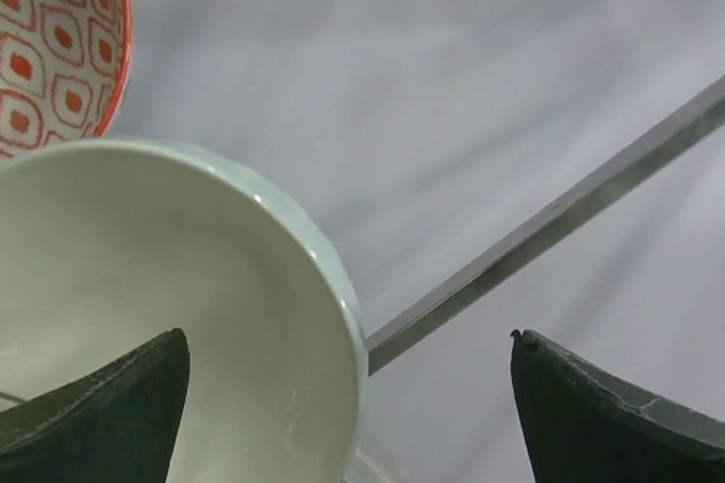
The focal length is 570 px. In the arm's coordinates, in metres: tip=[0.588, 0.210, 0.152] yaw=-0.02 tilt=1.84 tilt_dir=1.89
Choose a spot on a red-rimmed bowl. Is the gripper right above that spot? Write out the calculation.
Red-rimmed bowl: at (12, 38)
Going straight down, the gripper lands at: (286, 387)
Gap right in the picture ≈ -0.133 m
Gap up in the picture ≈ 0.098 m
Picture right, in the arm's axes = (cos(yaw), sin(yaw)) = (cos(-0.02), sin(-0.02)) = (1.000, -0.020)
Picture up, in the arm's axes = (-sin(yaw), cos(yaw)) = (0.020, 1.000)
Move = gap right · picture right + gap up · picture up = -0.133 · (1.000, -0.020) + 0.098 · (0.020, 1.000) = (-0.131, 0.101) m
Goal = tip + move = (0.588, 0.210) + (-0.131, 0.101) = (0.457, 0.311) m
Distance to move = √((-0.131)² + 0.101²) = 0.165 m
Lined up (within 0.02 m)? 0.165 ≥ 0.02, so no
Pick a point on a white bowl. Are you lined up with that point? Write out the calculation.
White bowl: at (89, 248)
Going straight down, the gripper lands at: (286, 387)
Gap right in the picture ≈ -0.061 m
Gap up in the picture ≈ 0.008 m
Picture right, in the arm's axes = (cos(yaw), sin(yaw)) = (cos(-0.02), sin(-0.02)) = (1.000, -0.020)
Picture up, in the arm's axes = (-sin(yaw), cos(yaw)) = (0.020, 1.000)
Move = gap right · picture right + gap up · picture up = -0.061 · (1.000, -0.020) + 0.008 · (0.020, 1.000) = (-0.061, 0.009) m
Goal = tip + move = (0.588, 0.210) + (-0.061, 0.009) = (0.527, 0.219) m
Distance to move = √((-0.061)² + 0.009²) = 0.062 m
Lined up (within 0.02 m)? 0.062 ≥ 0.02, so no
